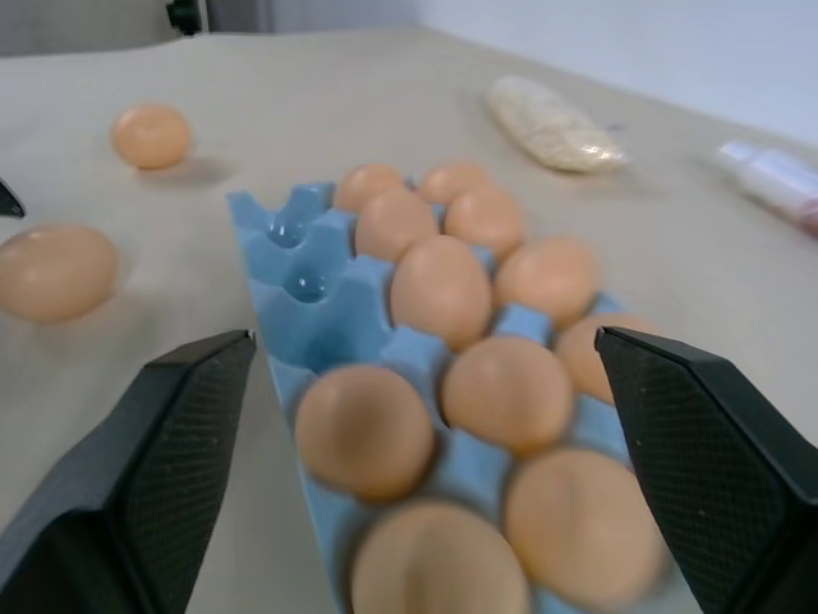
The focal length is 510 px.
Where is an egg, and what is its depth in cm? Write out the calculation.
Position in the image: (432, 559)
Opposite edges: (355, 557), (514, 557)
Size in the image = 514 - 355 = 159 px
Real size ≈ 3.8 cm
Depth = focal length * real size / size in the image = 510 * 3.8 / 159 = 12.2 cm
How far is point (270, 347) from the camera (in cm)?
19.5
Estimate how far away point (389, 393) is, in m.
0.144
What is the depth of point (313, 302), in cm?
22.7
